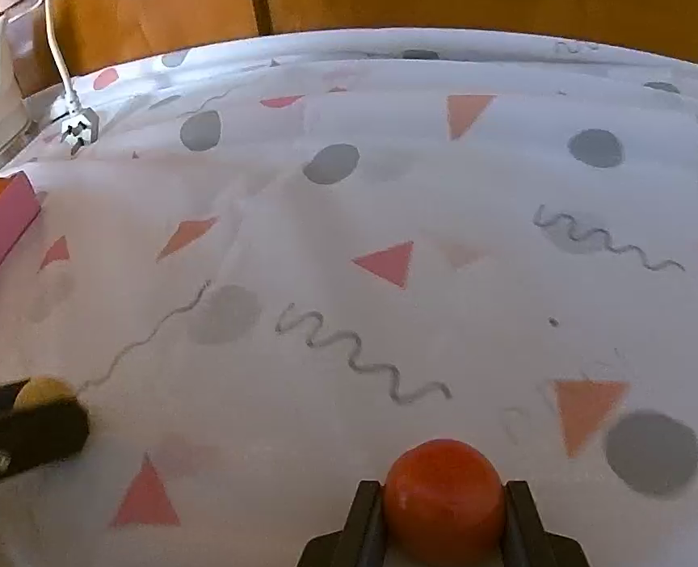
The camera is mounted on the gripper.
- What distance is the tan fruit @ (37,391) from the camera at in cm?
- 14.3 cm
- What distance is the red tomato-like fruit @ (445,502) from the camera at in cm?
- 9.6 cm
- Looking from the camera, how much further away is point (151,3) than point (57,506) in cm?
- 28.1 cm
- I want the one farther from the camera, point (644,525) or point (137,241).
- point (137,241)
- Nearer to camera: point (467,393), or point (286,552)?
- point (286,552)
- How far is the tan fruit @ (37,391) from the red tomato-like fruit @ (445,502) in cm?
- 13.7 cm
